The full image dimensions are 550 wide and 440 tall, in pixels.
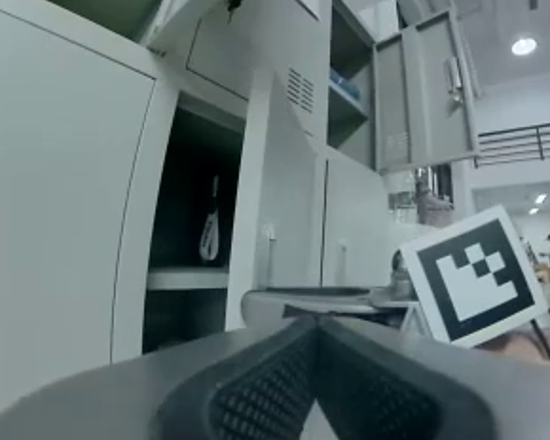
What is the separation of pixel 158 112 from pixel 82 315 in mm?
213

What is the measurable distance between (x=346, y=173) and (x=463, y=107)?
315mm

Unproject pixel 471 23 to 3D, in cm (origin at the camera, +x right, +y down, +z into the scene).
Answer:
(344.9, -343.9, 363.1)

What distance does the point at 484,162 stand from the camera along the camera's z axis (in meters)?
5.20

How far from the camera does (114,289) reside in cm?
26.3

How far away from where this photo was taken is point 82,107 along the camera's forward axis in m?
0.23

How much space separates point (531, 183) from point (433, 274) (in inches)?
267.49

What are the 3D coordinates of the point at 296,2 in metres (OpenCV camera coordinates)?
(0.032, -0.412, 0.452)

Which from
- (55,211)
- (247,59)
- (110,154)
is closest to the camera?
(55,211)

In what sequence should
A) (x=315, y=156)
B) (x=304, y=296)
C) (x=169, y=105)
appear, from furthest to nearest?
(x=315, y=156) → (x=169, y=105) → (x=304, y=296)

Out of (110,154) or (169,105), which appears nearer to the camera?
(110,154)

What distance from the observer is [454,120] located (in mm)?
538

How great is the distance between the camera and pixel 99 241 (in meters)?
0.25

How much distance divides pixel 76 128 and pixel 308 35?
442 mm

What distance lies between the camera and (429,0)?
129.63 inches

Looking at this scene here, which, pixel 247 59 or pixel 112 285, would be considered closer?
pixel 112 285

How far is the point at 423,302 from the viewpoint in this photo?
0.14 meters

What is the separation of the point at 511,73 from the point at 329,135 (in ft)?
22.39

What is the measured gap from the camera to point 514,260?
12.4cm

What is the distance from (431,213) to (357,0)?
183.0 cm

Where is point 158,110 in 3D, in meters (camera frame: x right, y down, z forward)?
(-0.128, -0.114, 0.288)

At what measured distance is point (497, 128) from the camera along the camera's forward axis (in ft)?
16.18

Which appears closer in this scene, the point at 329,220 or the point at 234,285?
the point at 234,285
